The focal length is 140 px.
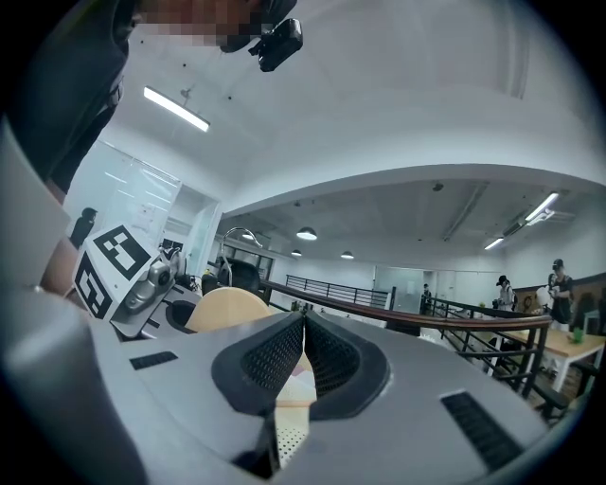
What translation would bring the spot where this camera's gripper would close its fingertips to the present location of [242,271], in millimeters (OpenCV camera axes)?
(-348, 119, 690)

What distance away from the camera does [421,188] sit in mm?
2468

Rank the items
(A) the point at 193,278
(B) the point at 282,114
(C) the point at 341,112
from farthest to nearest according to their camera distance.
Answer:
1. (B) the point at 282,114
2. (C) the point at 341,112
3. (A) the point at 193,278

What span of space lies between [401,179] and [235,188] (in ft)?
10.78

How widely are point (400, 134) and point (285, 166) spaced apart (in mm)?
1619

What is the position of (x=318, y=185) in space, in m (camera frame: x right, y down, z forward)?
(0.171, -0.639, 1.535)

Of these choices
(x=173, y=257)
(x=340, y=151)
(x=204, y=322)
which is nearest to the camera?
(x=204, y=322)

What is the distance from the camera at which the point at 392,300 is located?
5.02 m

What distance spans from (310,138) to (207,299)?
2480 millimetres

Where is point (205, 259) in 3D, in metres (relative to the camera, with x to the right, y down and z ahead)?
(-2.038, 0.354, 2.653)

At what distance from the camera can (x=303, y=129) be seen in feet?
6.96

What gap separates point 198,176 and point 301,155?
231.9 centimetres

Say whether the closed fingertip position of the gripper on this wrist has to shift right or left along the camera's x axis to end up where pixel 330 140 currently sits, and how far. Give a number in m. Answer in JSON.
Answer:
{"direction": "right", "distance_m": 0.375}

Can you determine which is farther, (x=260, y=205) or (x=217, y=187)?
(x=217, y=187)

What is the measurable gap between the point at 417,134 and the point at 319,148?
1.20 m

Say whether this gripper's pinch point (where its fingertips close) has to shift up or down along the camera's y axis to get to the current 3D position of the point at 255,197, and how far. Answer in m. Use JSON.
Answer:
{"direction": "up", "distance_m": 0.816}

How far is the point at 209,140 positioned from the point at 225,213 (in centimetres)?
170.5

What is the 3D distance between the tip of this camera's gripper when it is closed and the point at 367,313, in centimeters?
104.1

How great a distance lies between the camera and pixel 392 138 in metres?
1.14

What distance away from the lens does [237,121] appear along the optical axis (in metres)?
2.19

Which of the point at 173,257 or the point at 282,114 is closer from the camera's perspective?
the point at 173,257

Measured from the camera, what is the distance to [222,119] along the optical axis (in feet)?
6.94

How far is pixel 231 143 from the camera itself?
8.852ft

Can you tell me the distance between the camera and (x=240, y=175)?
123.94 inches

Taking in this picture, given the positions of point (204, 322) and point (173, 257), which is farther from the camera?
point (173, 257)

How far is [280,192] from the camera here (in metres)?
1.89

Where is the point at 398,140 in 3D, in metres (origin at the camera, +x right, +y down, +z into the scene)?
(0.945, -1.013, 1.095)
